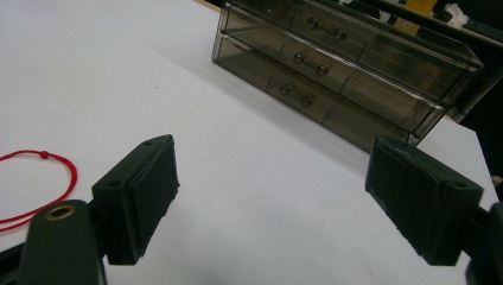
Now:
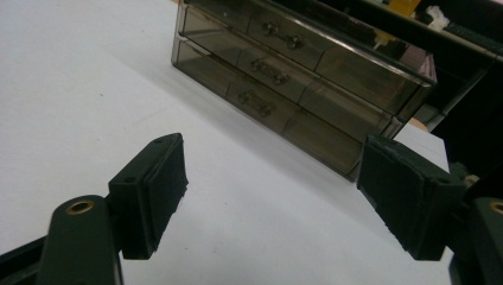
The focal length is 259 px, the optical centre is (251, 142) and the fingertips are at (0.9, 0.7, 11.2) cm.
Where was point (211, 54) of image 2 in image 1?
[253, 49]
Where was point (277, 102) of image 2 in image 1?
[317, 93]
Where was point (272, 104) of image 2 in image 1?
[313, 95]
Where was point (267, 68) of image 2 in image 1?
[310, 60]
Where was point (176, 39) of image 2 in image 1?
[217, 37]
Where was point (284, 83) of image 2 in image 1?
[326, 74]
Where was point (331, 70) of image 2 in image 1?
[374, 59]
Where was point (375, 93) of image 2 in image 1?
[419, 79]
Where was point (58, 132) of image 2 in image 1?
[126, 119]
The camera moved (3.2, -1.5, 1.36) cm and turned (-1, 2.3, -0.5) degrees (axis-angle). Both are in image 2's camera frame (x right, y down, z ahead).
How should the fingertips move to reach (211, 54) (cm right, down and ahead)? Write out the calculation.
Same point in image 1: (253, 49)
Lens distortion: small
Without the rotation = (253, 49) rotated by (1, -2.3, 0.5) degrees = (243, 44)
Parallax in x = 243 - 211 = 32 px
Pixels from centre = 243 - 251 = -8 px
Depth = (focal length · move right - pixels from centre · move ahead) / parallax = (259 · 3.2 - (-8) · 1.36) / 32 = (828.8 - (-10.88)) / 32 = 839.68 / 32 = 26.2 cm
Right of the camera = (x - centre x) · depth / focal length = (211 - 251) · 26.2 / 259 = -4.0 cm
Down from the camera = (y - centre y) · depth / focal length = (54 - 142) · 26.2 / 259 = -8.9 cm
Offset = (right, down, depth) - fingertips = (-4.0, -8.9, 26.2) - (0.9, 0.7, 11.2) = (-4.9, -9.6, 15.0) cm
Between the fingers? no
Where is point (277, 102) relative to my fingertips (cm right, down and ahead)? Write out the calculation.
Same point in image 1: (317, 93)
Lens distortion: small
Without the rotation = (317, 93) rotated by (1, -2.3, 0.5) degrees = (307, 89)
Parallax in x = 307 - 277 = 30 px
Pixels from centre = 307 - 251 = 56 px
Depth = (focal length · move right - pixels from centre · move ahead) / parallax = (259 · 3.2 - 56 · 1.36) / 30 = (828.8 - 76.16) / 30 = 752.64 / 30 = 25.1 cm
Right of the camera = (x - centre x) · depth / focal length = (277 - 251) · 25.1 / 259 = 2.5 cm
Down from the camera = (y - centre y) · depth / focal length = (102 - 142) · 25.1 / 259 = -3.9 cm
Offset = (right, down, depth) - fingertips = (2.5, -3.9, 25.1) - (0.9, 0.7, 11.2) = (1.6, -4.6, 13.9) cm
Between the fingers? no
